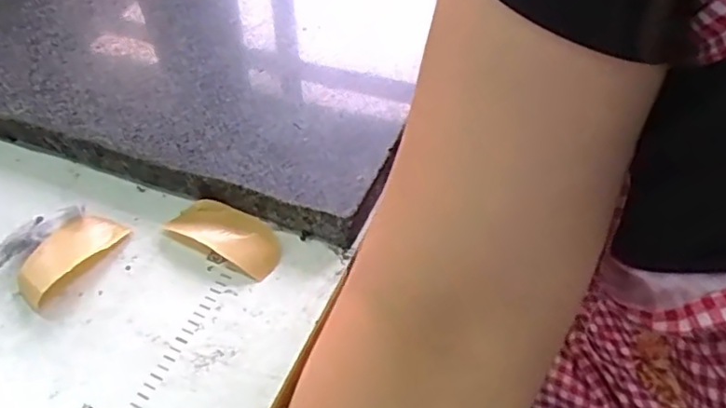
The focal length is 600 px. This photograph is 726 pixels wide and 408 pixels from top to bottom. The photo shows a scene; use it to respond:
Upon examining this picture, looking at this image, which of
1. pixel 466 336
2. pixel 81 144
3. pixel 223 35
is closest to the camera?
pixel 466 336

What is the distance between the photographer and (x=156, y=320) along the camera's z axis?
290mm

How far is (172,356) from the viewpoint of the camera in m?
0.28

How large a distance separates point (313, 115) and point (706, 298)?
0.21 m

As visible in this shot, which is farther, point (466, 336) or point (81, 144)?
point (81, 144)

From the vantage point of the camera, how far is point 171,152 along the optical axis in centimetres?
34.2

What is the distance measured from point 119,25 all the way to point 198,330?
0.27m

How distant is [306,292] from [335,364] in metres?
0.06

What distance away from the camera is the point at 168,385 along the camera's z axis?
0.884 feet

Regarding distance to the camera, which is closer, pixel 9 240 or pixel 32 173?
pixel 9 240

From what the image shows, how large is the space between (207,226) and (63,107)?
13.8 centimetres

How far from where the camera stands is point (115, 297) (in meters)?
0.30

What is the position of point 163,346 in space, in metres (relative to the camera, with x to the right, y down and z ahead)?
(-0.095, 0.068, 0.282)

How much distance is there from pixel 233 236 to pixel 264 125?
0.07 meters

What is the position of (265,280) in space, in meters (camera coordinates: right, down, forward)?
(-0.051, 0.039, 0.308)

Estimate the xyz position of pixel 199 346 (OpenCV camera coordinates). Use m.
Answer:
(-0.077, 0.067, 0.282)

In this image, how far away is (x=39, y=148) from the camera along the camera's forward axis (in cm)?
37.0

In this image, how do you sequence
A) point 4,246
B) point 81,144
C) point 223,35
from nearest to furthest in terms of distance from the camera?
point 4,246
point 81,144
point 223,35

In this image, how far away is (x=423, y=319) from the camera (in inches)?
9.68

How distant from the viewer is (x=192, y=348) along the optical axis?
0.28 meters

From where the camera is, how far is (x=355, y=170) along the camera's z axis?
1.085ft

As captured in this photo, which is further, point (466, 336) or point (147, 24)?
point (147, 24)

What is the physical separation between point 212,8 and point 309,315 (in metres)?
0.27
